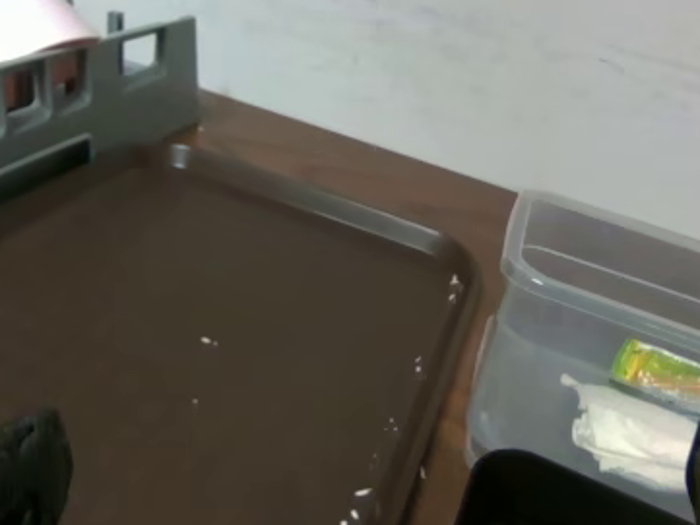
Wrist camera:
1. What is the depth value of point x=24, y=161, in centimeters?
41.5 cm
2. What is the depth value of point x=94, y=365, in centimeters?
32.3 cm
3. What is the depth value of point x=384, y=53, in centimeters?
59.0 cm
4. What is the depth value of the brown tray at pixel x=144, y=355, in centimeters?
33.5 cm
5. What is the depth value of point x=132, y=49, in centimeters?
50.5 cm
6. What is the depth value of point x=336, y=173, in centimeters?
56.3 cm
